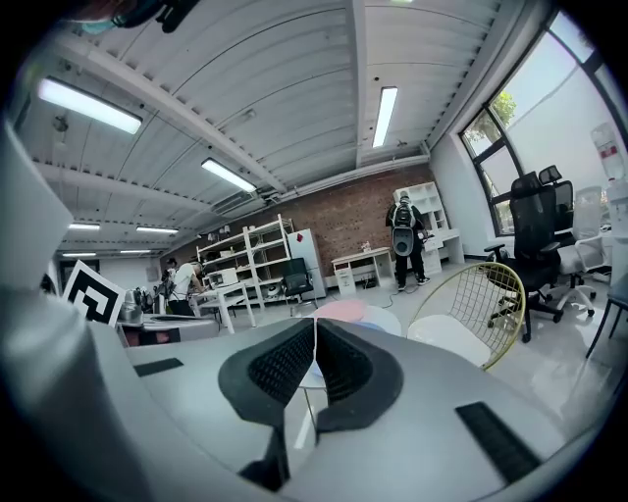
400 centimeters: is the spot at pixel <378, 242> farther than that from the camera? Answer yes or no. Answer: no
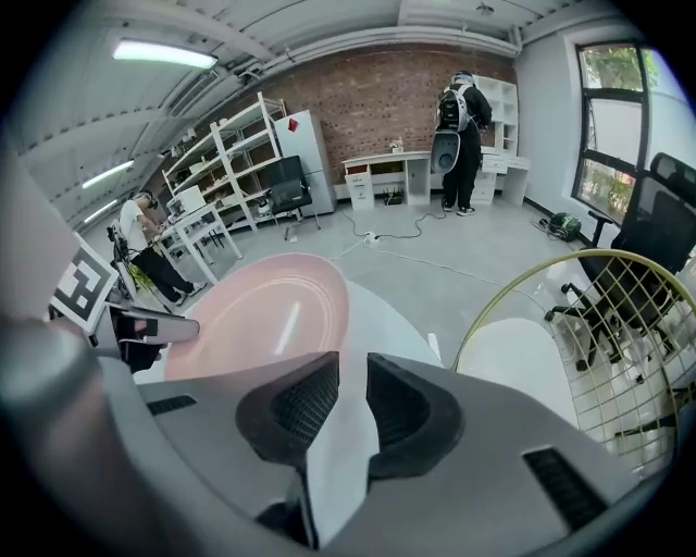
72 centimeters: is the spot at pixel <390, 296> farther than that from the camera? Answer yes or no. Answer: yes
